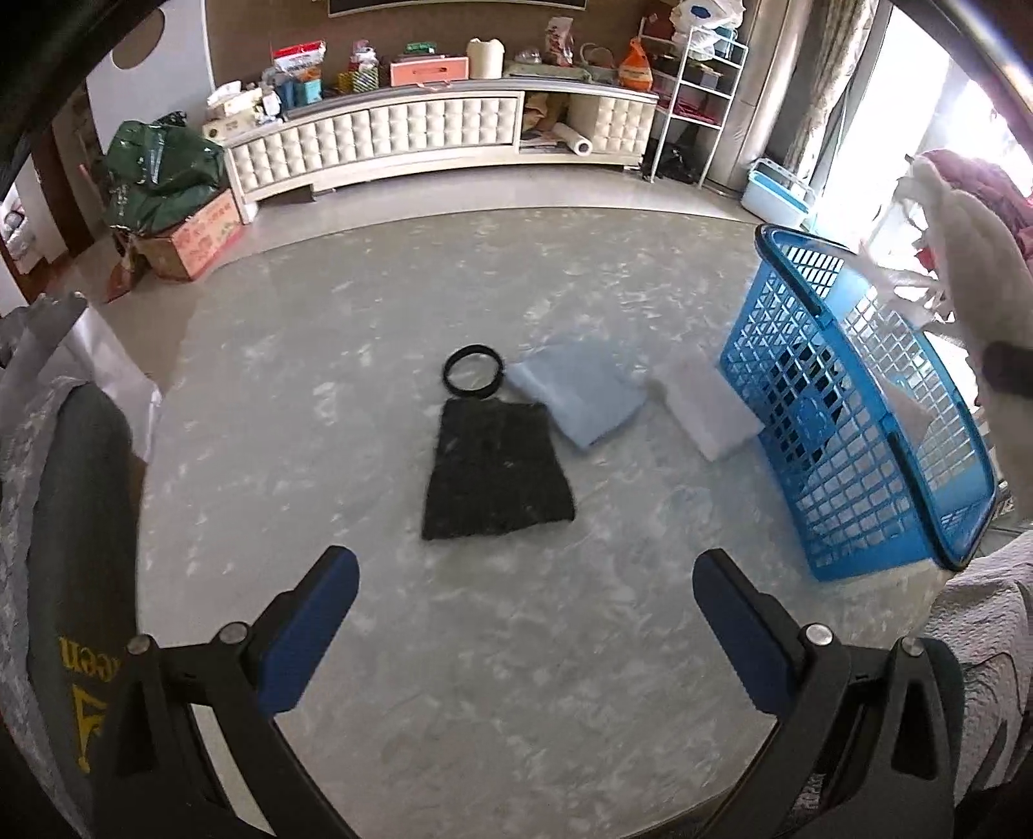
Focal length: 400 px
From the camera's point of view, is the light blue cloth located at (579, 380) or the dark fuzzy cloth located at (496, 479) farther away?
light blue cloth
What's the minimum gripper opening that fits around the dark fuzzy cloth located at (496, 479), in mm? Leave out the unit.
75
